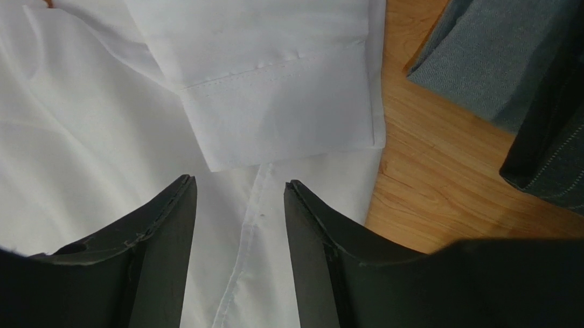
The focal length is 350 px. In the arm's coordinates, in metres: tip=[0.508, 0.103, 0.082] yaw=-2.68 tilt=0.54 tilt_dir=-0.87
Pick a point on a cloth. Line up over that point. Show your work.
Cloth: at (49, 138)
Spot straight below the gripper: (254, 139)
Error right in the image ≈ -0.144 m
Error up in the image ≈ -0.010 m
Image right, in the arm's axes = (cos(yaw), sin(yaw)) = (cos(-2.68), sin(-2.68)) = (-0.895, -0.445)
Image up, in the arm's axes = (-sin(yaw), cos(yaw)) = (0.445, -0.895)
Move = error right × image right + error up × image up = -0.144 × (-0.895, -0.445) + (-0.010) × (0.445, -0.895) = (0.124, 0.073) m
Target = tip + move = (0.508, 0.103) + (0.124, 0.073) = (0.632, 0.176) m
Length of the move = √(0.124² + 0.073²) = 0.144 m
Lined up to begin with (within 0.02 m)? 0.144 ≥ 0.02, so no
